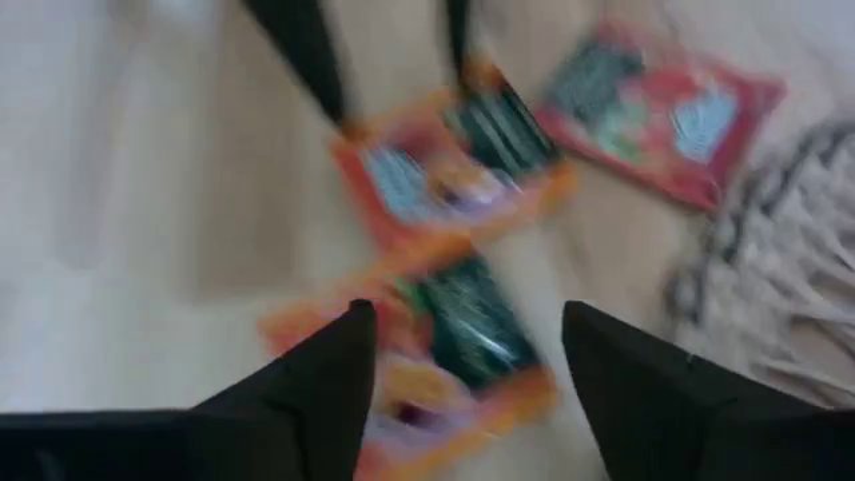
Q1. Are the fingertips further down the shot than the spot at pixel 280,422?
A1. no

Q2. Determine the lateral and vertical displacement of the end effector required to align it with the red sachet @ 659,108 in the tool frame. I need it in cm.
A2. 7.9 cm to the right, then 4.6 cm up

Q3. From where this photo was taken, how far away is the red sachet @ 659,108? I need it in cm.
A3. around 16.8 cm

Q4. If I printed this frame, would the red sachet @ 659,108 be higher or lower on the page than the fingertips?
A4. higher

